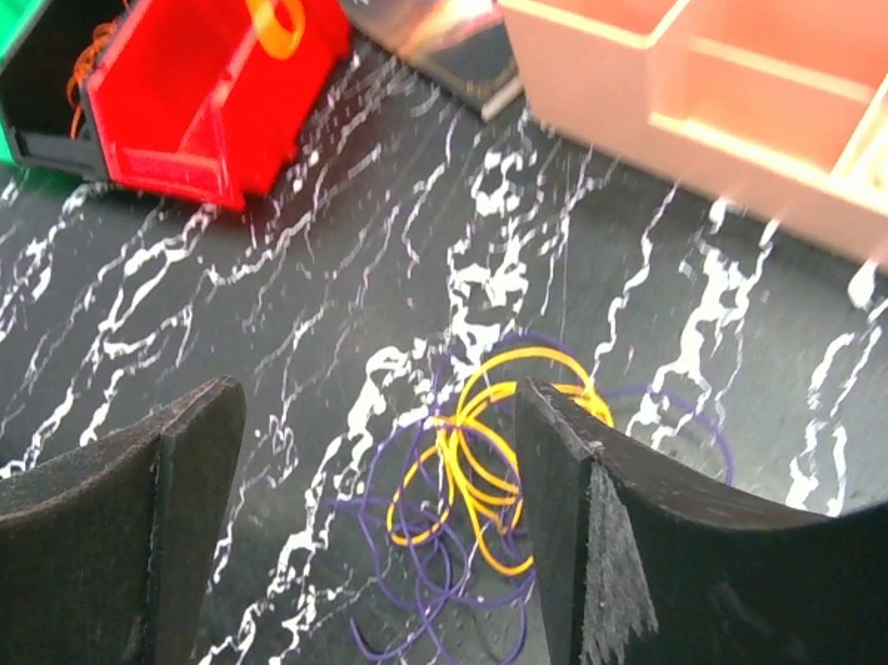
**Looking at this image, if the gripper moves 40 centimetres forward, will the fingertips stop short of the red bin at (246, 91)? Write 1 for yes and 0 for no.**
0

**Please indicate whether the red bin at (246, 91) is to the left or right of the robot's gripper in the image.**
Left

